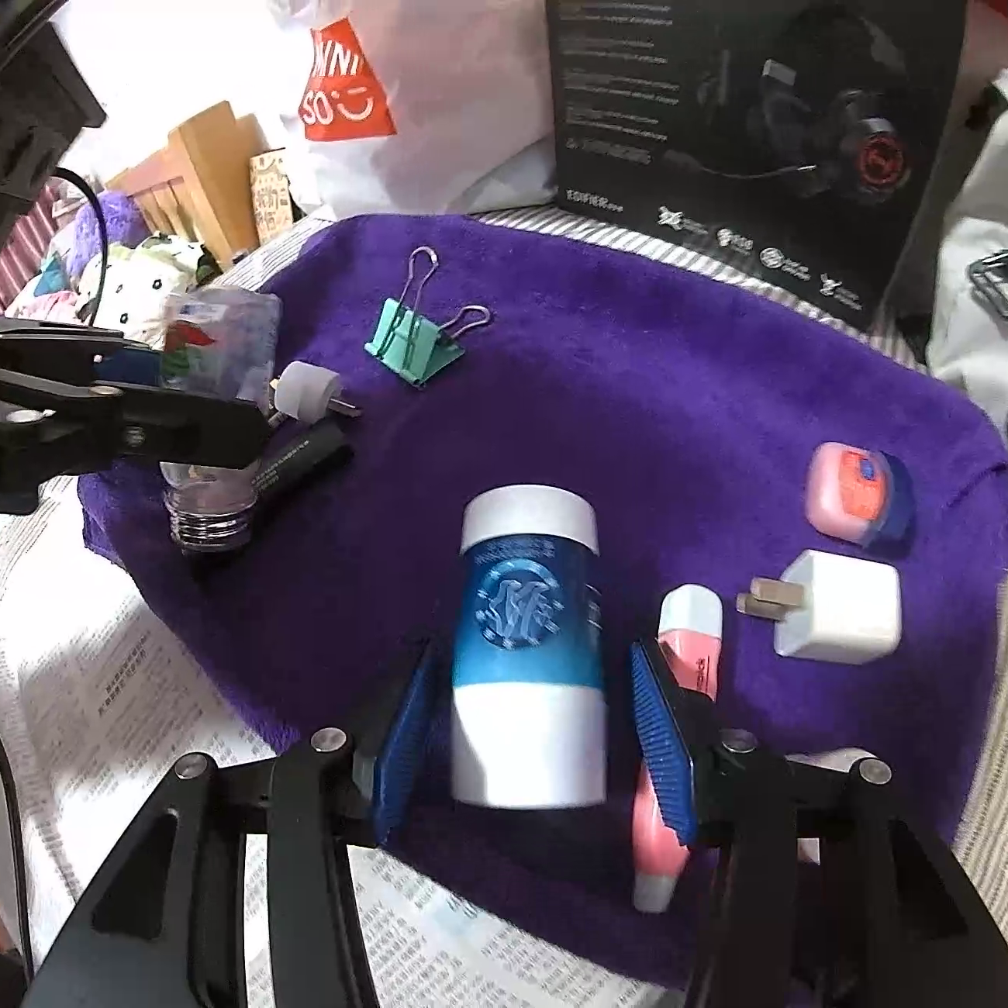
What's the actual width across the blue-and-white tube? (in centimeters) It's about 3.3 centimetres across.
As seen in the photo, which lies farther from the camera: the white adapter or the pink stick? The white adapter is deeper.
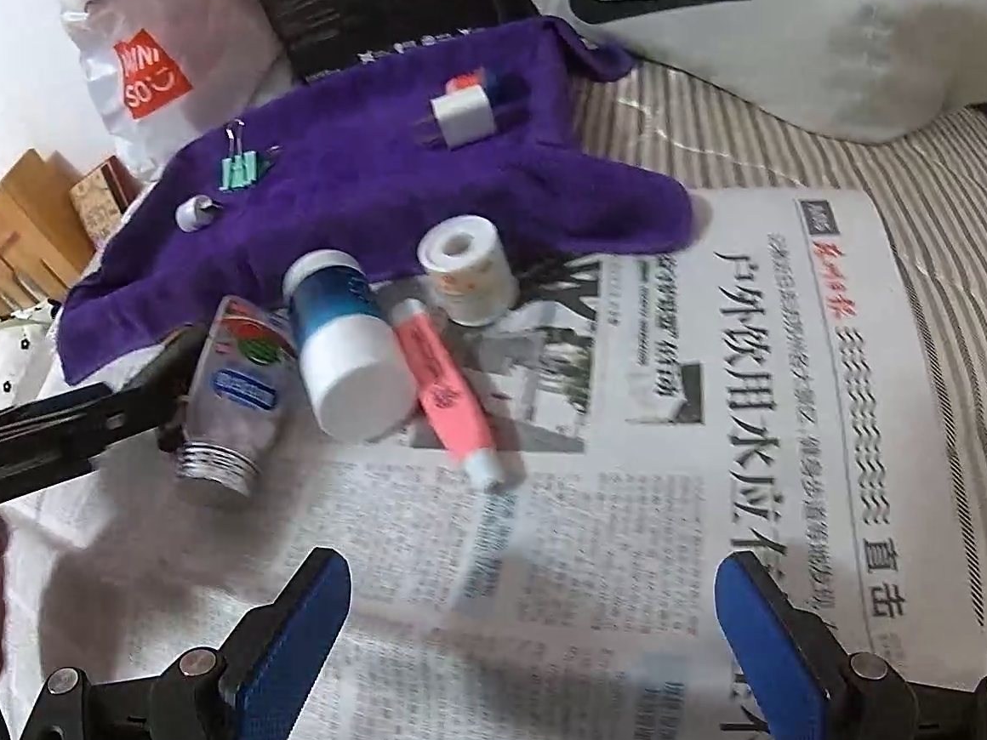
What's the actual width across the white tape roll? (in centimeters) It's about 2.8 centimetres across.
